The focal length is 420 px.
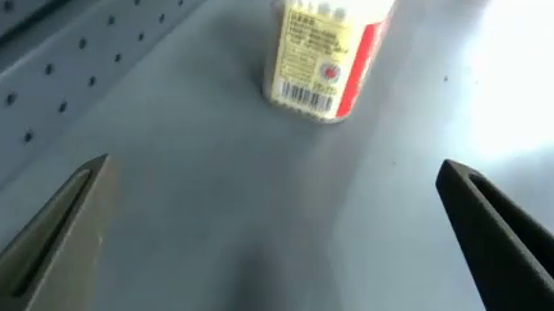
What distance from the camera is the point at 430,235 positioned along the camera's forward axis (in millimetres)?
204

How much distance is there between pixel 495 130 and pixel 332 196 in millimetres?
119

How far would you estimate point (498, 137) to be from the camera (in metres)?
0.26

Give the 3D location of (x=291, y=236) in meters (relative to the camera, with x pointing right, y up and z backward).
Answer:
(0.007, -0.039, -0.195)

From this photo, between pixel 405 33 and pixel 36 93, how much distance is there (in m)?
0.26

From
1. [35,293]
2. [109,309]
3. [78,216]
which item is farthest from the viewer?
[109,309]

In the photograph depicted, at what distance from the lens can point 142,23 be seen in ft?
0.88

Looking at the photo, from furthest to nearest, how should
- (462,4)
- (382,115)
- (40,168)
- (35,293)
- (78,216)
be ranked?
(462,4)
(382,115)
(40,168)
(78,216)
(35,293)

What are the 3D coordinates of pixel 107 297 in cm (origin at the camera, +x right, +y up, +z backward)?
(-7.1, -5.9, -16.4)

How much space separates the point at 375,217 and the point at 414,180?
3.5 cm

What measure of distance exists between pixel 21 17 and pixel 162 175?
99 millimetres

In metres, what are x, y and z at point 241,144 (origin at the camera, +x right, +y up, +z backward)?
(-0.020, 0.006, -0.232)

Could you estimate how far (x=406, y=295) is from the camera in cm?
18.1

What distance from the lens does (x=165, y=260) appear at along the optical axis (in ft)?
0.59

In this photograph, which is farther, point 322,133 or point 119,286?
point 322,133

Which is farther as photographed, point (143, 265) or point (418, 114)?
point (418, 114)

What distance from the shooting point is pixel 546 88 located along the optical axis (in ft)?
0.96

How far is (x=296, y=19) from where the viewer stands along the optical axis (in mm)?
207

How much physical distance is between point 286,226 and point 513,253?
11.8 cm

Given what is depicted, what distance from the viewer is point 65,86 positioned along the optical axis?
221 mm

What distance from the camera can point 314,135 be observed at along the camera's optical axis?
0.24 meters

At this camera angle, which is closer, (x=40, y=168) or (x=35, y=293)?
(x=35, y=293)

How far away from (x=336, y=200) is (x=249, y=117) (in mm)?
74
